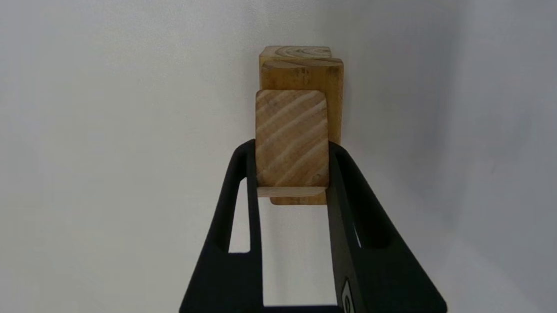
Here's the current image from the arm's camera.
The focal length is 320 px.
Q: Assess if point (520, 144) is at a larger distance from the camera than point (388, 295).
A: Yes.
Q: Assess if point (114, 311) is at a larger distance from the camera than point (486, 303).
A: Yes.
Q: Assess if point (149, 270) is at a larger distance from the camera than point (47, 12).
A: Yes.
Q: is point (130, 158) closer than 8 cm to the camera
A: No.
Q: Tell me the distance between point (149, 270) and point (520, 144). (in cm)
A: 24.5 cm.
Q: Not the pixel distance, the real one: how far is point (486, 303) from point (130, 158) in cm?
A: 24.6 cm.
